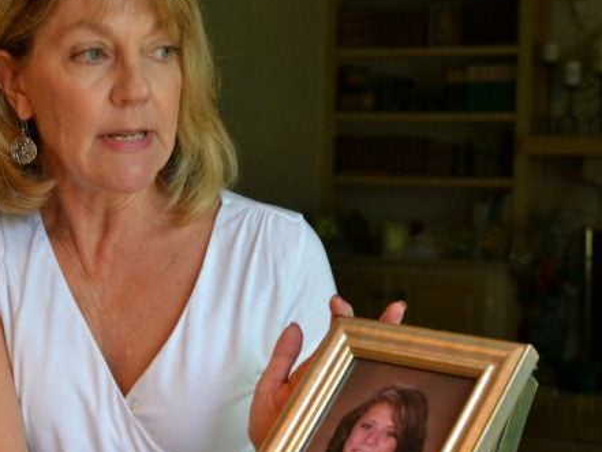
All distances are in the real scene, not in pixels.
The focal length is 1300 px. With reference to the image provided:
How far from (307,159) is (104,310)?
608cm

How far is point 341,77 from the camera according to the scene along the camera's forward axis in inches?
301

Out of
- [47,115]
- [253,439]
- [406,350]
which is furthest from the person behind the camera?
[47,115]

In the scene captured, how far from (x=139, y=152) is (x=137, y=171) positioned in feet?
0.07

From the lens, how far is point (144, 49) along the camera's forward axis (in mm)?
1398

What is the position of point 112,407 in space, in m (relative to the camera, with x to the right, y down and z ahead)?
(-0.21, 0.20, 1.41)

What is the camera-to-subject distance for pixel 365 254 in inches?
290

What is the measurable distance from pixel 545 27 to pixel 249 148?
184 cm

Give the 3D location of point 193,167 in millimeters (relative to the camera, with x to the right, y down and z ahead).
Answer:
(-127, -69, 1526)

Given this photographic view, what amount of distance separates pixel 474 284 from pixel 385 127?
1363 mm

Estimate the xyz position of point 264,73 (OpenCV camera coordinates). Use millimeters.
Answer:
(-197, -816, 6938)

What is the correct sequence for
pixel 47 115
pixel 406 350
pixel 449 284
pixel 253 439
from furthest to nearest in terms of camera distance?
pixel 449 284 → pixel 47 115 → pixel 253 439 → pixel 406 350

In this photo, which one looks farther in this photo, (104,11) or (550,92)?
(550,92)

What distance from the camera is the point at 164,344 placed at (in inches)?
57.2

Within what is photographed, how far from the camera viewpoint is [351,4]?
7.73m

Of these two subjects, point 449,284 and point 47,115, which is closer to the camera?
point 47,115

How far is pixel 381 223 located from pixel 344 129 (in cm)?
65

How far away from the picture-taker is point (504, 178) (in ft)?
23.7

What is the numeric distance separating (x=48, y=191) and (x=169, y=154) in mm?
151

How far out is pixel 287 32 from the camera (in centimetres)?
721

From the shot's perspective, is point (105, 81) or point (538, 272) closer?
point (105, 81)

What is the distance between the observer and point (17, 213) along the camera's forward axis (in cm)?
149

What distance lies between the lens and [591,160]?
280 inches
